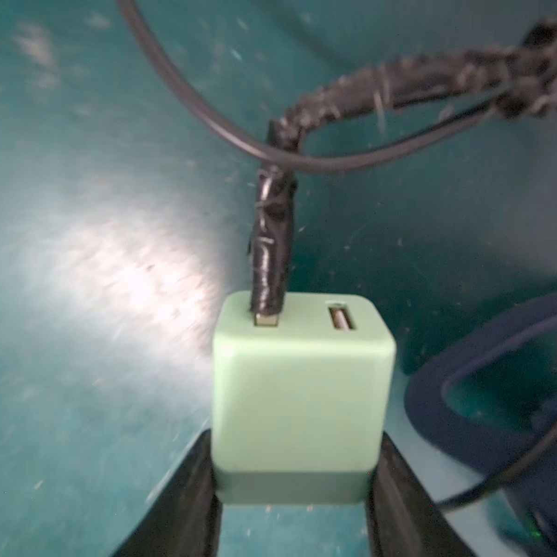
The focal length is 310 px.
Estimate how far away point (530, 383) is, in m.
0.13
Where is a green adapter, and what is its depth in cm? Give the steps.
Pixel: (302, 374)
Edges: (213, 397), (387, 400)
Span in pixels = √((387 − 213)² + (400 − 397)²) = 174 px
Actual span ≈ 4.0 cm
Depth = focal length × actual span ÷ span in pixels = 310 × 4.0 ÷ 174 = 7.1 cm
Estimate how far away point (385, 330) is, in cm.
7.4
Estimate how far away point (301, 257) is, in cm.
11.0
